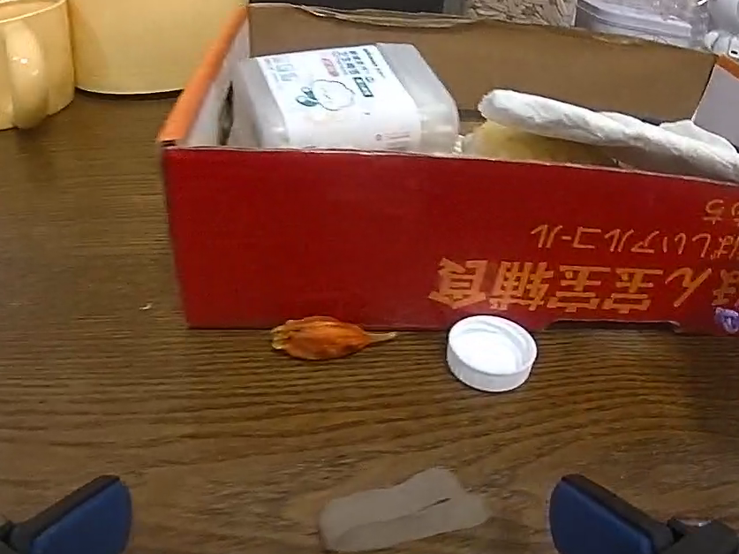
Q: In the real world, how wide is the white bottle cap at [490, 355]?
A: About 3.0 cm, judging by the image.
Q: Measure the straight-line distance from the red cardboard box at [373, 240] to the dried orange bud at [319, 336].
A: Approximately 3.7 cm.
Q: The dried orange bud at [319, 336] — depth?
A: Maybe 22.1 cm.
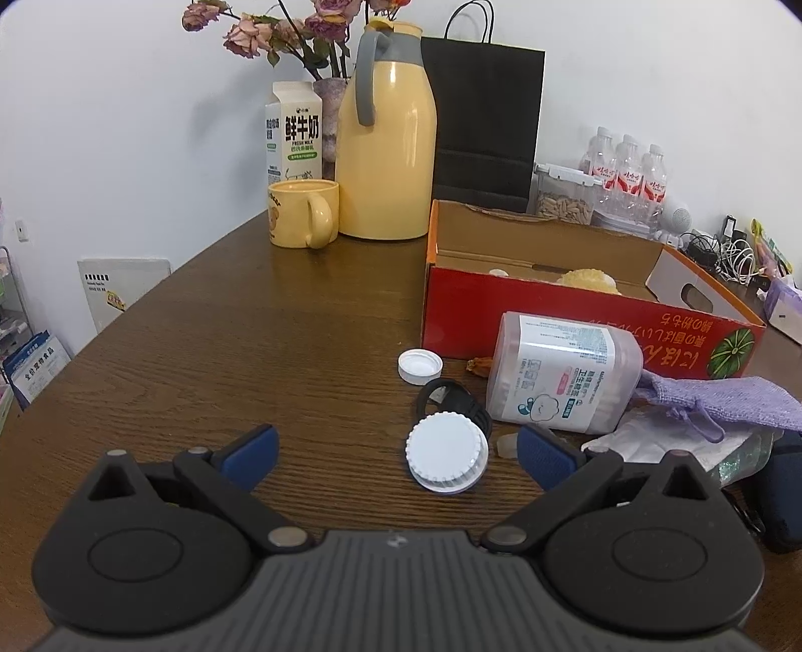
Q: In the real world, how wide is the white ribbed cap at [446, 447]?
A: About 4.1 cm, judging by the image.
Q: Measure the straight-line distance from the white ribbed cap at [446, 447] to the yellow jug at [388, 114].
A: Approximately 41.2 cm.
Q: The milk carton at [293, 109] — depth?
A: Maybe 48.4 cm.
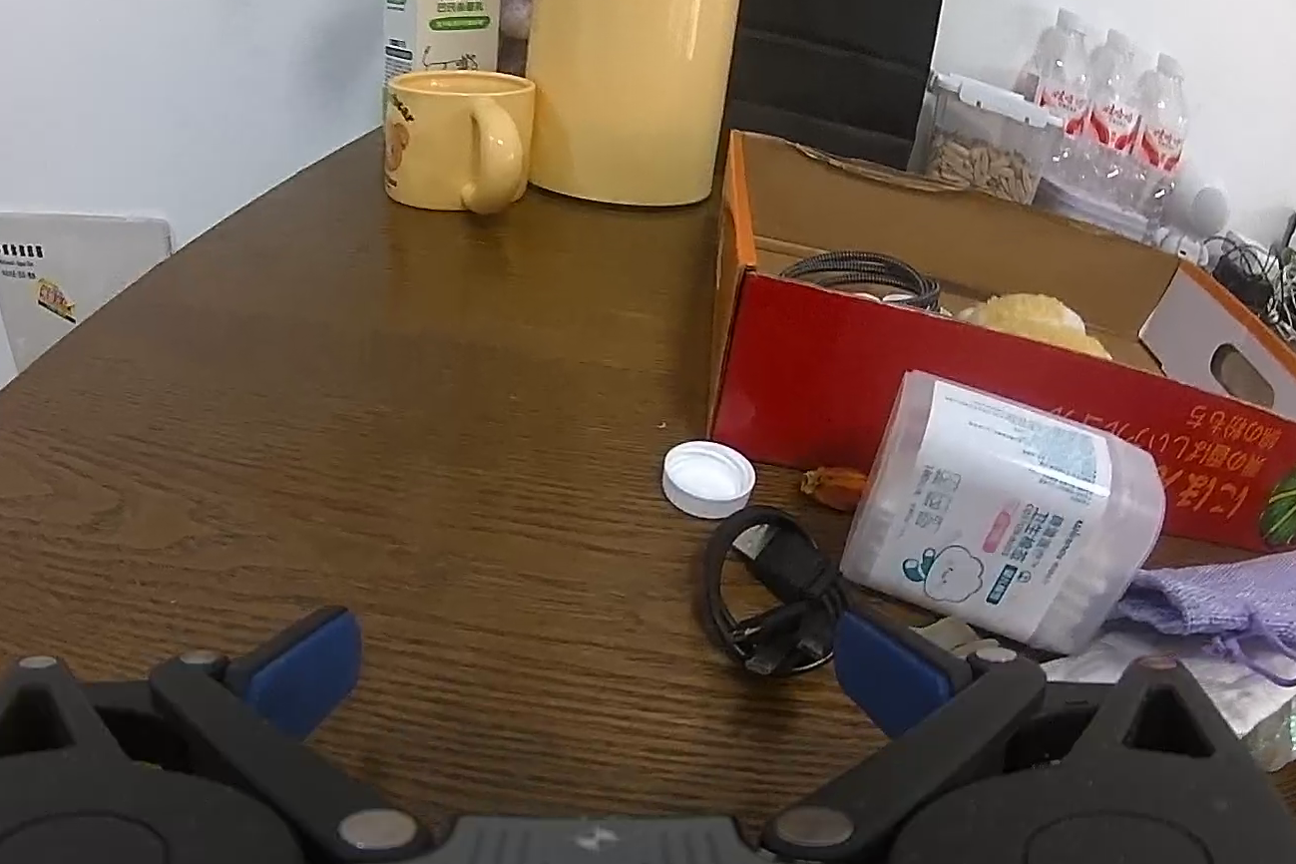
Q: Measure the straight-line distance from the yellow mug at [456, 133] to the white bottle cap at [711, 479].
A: Approximately 28.5 cm.
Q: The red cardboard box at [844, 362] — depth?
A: Maybe 23.2 cm.
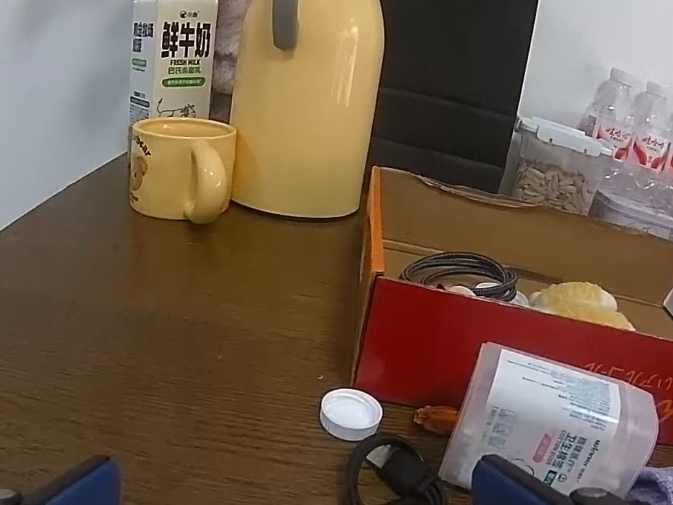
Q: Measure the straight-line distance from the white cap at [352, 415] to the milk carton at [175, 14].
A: Approximately 46.4 cm.
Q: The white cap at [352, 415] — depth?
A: Maybe 26.8 cm.
